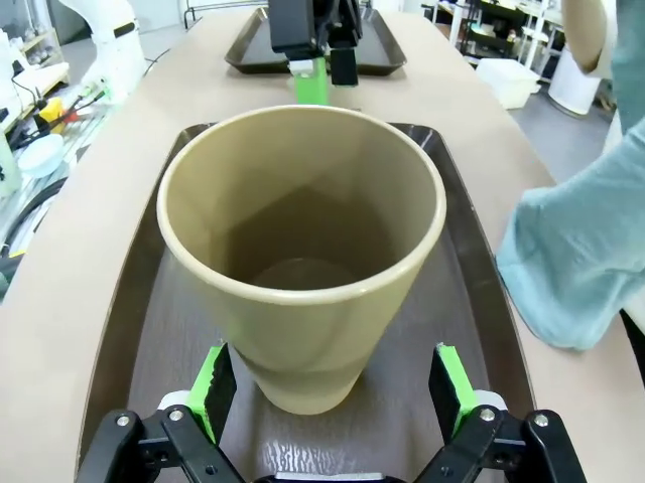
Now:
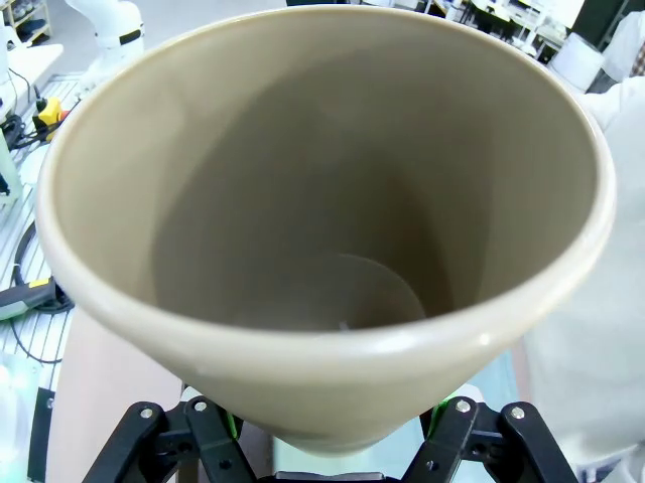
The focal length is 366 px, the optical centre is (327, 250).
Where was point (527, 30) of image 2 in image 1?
[535, 18]
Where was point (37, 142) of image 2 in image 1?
[39, 140]
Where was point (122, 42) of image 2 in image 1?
[117, 35]
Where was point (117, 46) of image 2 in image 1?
[112, 40]
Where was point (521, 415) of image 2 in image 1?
on the gripper
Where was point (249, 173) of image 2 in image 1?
out of view
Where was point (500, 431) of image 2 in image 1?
on the gripper
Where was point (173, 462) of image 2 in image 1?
on the gripper
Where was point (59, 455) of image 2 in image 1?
out of view
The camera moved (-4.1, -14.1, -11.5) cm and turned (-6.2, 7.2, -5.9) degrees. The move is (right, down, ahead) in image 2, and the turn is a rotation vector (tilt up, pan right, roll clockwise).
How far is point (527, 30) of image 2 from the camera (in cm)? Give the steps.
Match in image 1: (535, 18)
Lens distortion: too large to triangulate
Depth by eye ≈ 229.5 cm
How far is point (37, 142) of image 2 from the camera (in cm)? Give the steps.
Match in image 1: (39, 140)
Lens distortion: too large to triangulate
Depth by eye ≈ 63.4 cm
